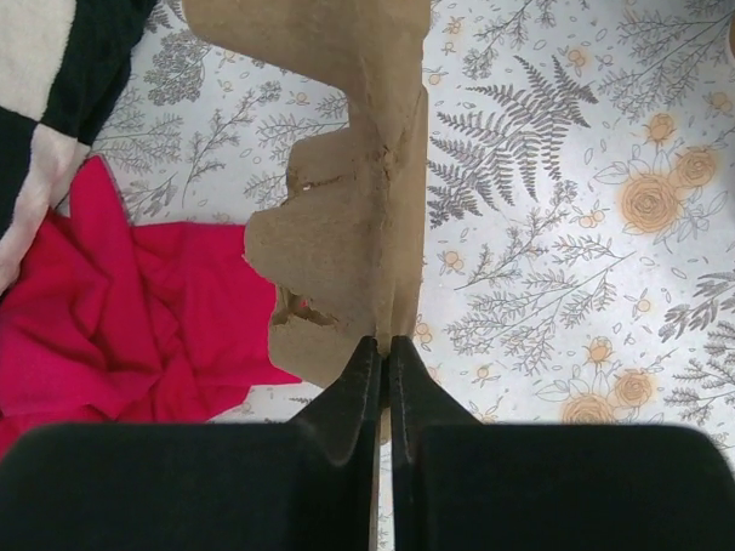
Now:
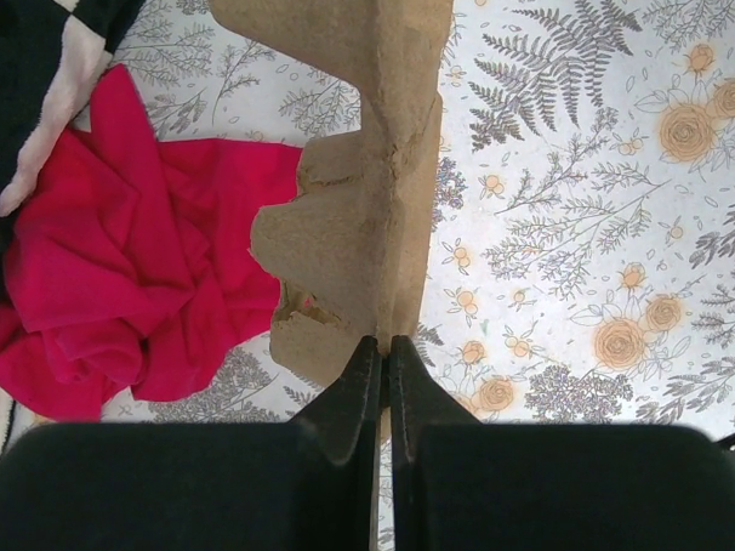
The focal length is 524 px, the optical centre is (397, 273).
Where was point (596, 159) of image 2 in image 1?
[556, 233]
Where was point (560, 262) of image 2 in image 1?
[523, 337]
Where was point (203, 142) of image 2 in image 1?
[173, 225]
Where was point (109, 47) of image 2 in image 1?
[86, 141]
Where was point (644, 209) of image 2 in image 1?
[609, 282]
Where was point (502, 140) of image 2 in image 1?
[460, 216]
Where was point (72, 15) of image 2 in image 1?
[39, 123]
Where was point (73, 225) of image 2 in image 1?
[44, 315]
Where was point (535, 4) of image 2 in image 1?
[488, 81]
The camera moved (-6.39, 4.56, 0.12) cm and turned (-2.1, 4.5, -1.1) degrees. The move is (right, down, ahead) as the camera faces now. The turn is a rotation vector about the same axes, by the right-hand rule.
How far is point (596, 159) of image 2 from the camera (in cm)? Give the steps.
In image 1: (556, 233)
Lens distortion: small
With the camera's turn undone = (556, 233) rotated by (2.1, -4.5, 1.1) degrees = (513, 217)
Shift in x = 513 - 596 = -83 px
Pixels from centre = 513 - 397 = 116 px
Depth = (focal length · move right - pixels from centre · move ahead) / shift = (524 · (-6.39) - 116 · 0.12) / (-83) = (-3348.36 - 13.92) / (-83) = -3362.28 / (-83) = 40.5 cm
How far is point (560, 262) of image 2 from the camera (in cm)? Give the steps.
In image 1: (523, 337)
Lens distortion: small
With the camera's turn undone = (523, 337) rotated by (2.1, -4.5, 1.1) degrees = (479, 319)
Shift in x = 479 - 560 = -81 px
Pixels from centre = 479 - 397 = 82 px
Depth = (focal length · move right - pixels from centre · move ahead) / shift = (524 · (-6.39) - 82 · 0.12) / (-81) = (-3348.36 - 9.84) / (-81) = -3358.2 / (-81) = 41.5 cm
